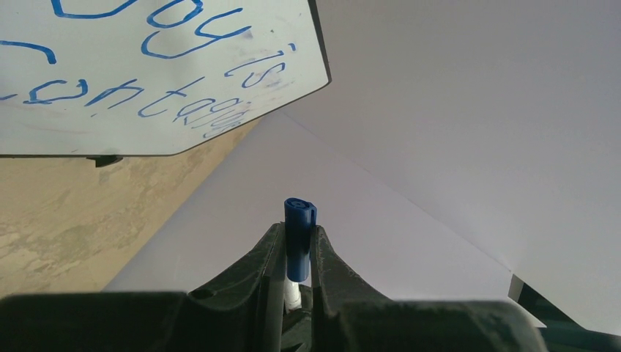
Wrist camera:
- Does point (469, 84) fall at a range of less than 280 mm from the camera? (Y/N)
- N.
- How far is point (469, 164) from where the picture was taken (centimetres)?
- Around 71.7 cm.
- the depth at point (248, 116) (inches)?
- Close to 19.4 in.
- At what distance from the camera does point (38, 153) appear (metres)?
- Around 0.294 m.
